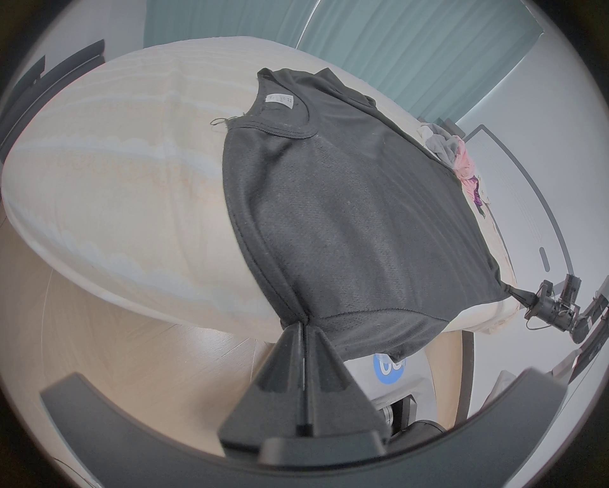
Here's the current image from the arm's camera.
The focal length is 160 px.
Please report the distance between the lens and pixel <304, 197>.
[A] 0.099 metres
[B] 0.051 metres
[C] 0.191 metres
[A] 0.099 metres
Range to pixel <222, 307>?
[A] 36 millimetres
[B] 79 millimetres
[B] 79 millimetres
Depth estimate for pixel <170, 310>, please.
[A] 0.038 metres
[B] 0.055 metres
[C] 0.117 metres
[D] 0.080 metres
[D] 0.080 metres
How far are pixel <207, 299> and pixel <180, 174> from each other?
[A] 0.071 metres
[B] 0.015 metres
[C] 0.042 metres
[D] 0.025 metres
[A] 0.071 metres
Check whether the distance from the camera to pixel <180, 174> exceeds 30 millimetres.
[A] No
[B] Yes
[B] Yes
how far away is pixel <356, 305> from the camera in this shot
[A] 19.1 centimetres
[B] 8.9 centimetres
[B] 8.9 centimetres
